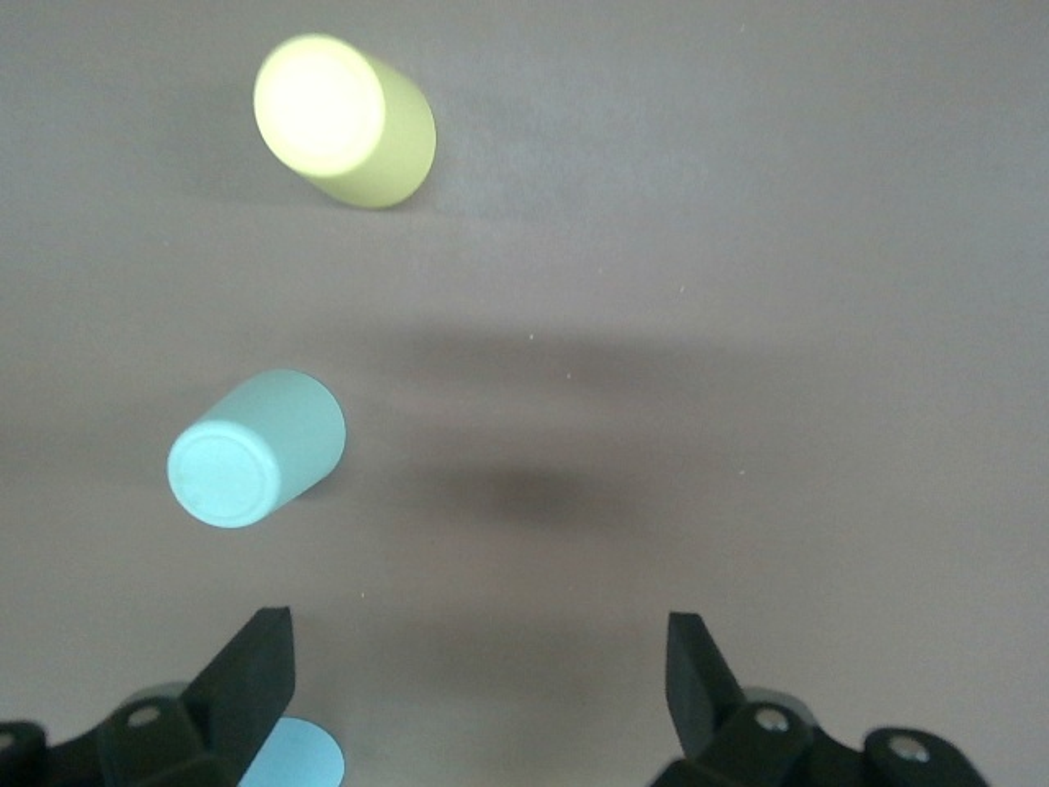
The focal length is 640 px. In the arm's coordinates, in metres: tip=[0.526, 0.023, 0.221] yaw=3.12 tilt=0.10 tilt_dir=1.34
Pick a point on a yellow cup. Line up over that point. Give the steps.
Yellow cup: pixel (348, 122)
Spot straight below the gripper: (514, 415)
Offset right in the picture ≈ -0.066 m
Offset up in the picture ≈ 0.152 m
Picture right, in the arm's axes = (cos(yaw), sin(yaw)) = (cos(3.12), sin(3.12)) = (-1.000, 0.022)
Picture up, in the arm's axes = (-sin(yaw), cos(yaw)) = (-0.022, -1.000)
Move = offset right · picture right + offset up · picture up = -0.066 · (-1.000, 0.022) + 0.152 · (-0.022, -1.000) = (0.063, -0.153) m
New position = tip + move = (0.526, 0.023) + (0.063, -0.153) = (0.589, -0.130) m
Length of the move = √(0.063² + (-0.153)²) = 0.165 m
Lined up to begin with (within 0.02 m)? 0.165 ≥ 0.02, so no
